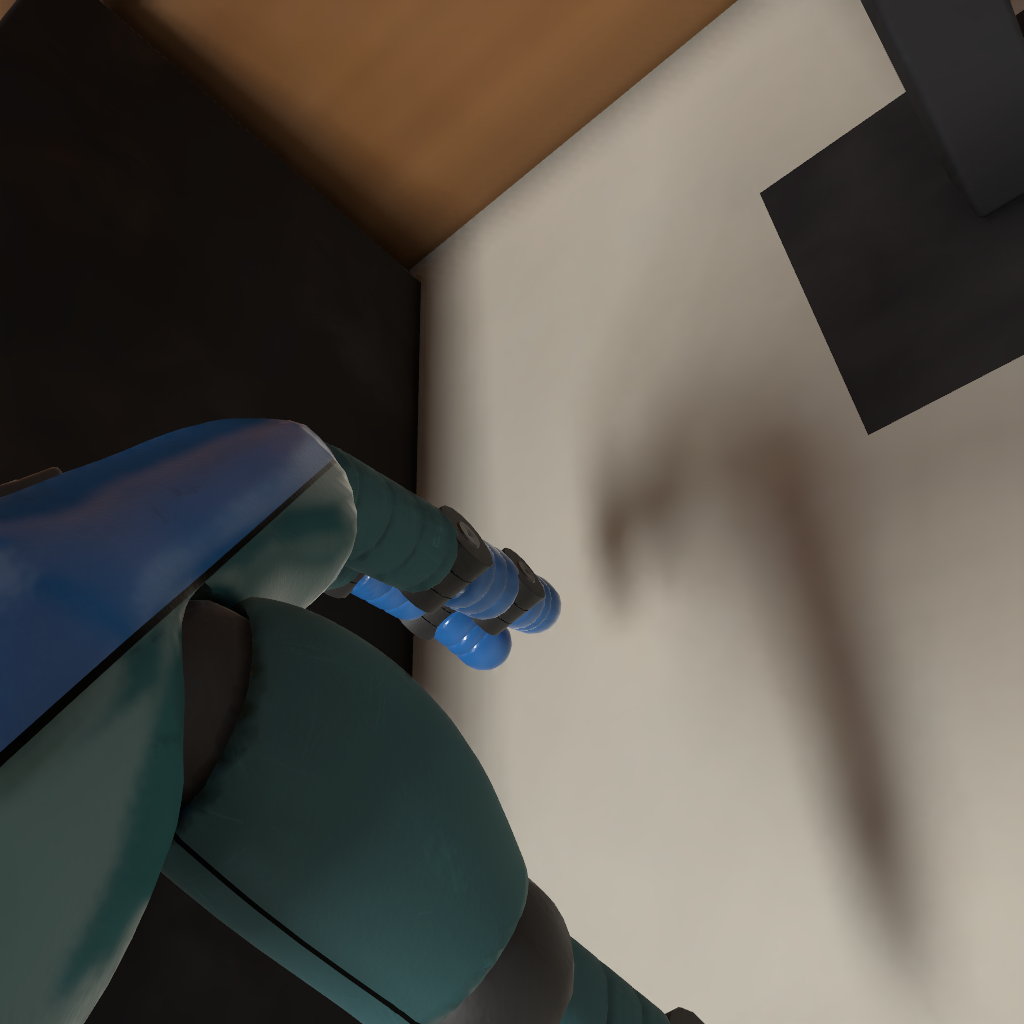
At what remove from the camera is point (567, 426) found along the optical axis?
332 mm

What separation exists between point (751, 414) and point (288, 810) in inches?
8.77

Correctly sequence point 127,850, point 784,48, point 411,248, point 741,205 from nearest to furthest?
point 127,850, point 741,205, point 784,48, point 411,248

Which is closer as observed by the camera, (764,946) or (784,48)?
(764,946)

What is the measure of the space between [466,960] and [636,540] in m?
0.200

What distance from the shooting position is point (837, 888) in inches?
7.49

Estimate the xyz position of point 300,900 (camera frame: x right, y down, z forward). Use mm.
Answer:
(-20, 36, 81)

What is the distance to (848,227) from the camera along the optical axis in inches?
11.16

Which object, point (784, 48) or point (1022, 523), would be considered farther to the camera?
point (784, 48)

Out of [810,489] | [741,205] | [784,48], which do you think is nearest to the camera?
[810,489]

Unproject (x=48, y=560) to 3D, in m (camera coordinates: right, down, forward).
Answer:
(-0.038, 0.004, 0.072)

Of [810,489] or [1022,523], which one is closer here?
[1022,523]

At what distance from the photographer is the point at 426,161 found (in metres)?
0.449

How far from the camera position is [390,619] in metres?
0.327

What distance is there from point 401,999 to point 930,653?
0.157 m

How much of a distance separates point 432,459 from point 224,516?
0.288 meters

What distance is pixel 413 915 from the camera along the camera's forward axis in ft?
0.279

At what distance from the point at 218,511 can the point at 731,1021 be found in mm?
167

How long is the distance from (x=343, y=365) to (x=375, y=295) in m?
0.067

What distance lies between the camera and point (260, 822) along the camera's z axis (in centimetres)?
7.9

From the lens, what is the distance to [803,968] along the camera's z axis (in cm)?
18.7

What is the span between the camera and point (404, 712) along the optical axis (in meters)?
0.089

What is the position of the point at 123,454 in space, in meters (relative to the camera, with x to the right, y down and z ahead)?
(-0.047, -0.007, 0.106)
